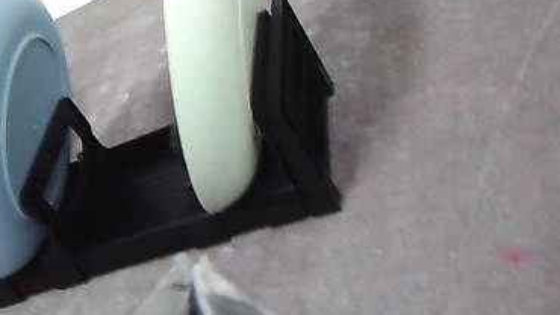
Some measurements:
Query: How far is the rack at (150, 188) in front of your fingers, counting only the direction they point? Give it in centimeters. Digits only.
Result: 32.3
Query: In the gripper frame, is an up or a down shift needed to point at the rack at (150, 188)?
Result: down
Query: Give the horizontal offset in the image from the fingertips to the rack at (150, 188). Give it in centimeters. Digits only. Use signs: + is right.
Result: -3.0
